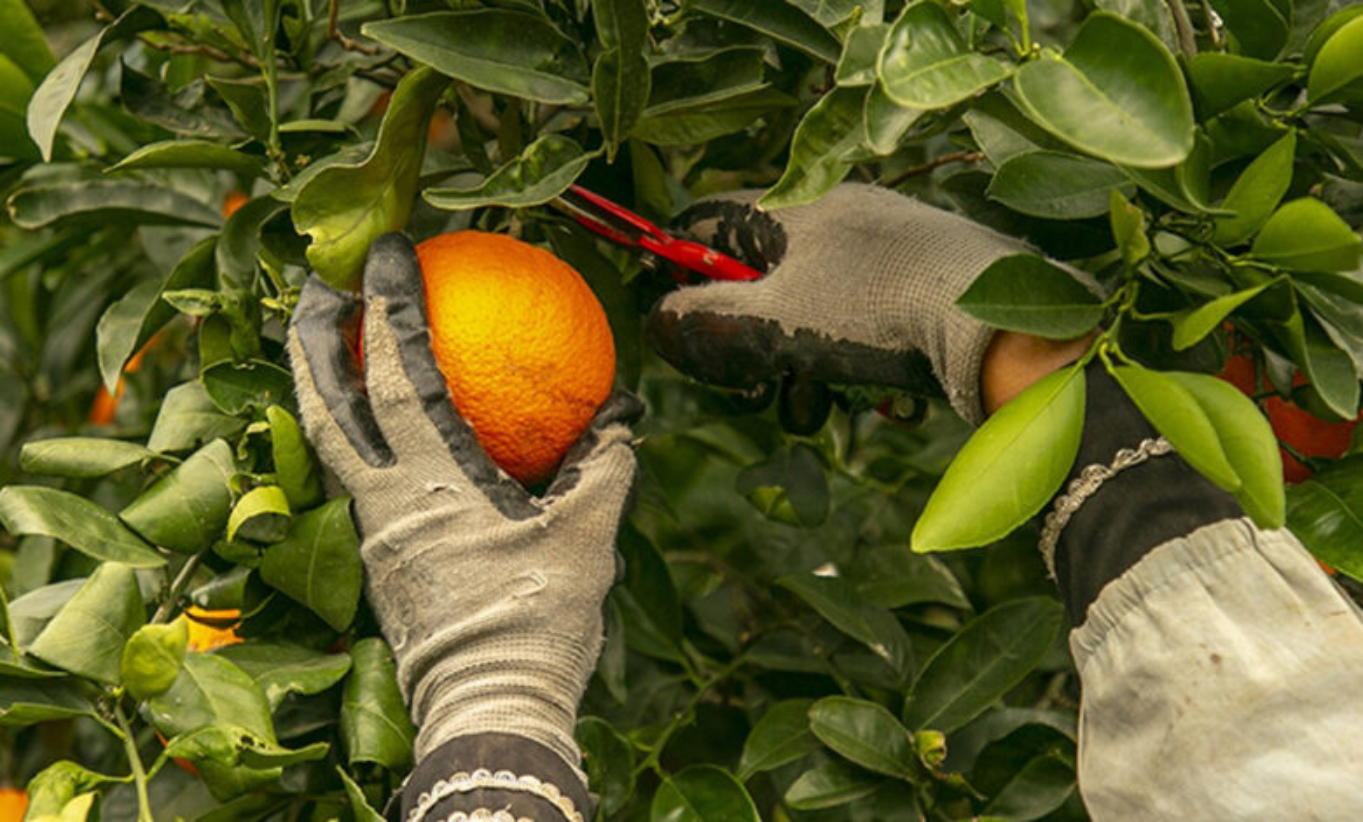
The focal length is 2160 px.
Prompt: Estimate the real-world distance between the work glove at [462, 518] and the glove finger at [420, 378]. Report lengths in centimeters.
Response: Looks like 5.3 cm.

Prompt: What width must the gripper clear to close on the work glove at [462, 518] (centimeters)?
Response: Close to 11.4 cm.

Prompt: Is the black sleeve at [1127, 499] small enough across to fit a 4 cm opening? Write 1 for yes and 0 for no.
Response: 0

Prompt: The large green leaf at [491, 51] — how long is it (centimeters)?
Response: Roughly 8.2 cm.

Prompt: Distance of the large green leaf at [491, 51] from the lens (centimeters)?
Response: 78.2 cm, roughly.

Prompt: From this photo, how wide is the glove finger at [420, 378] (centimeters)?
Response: Best guess: 2.6 cm.

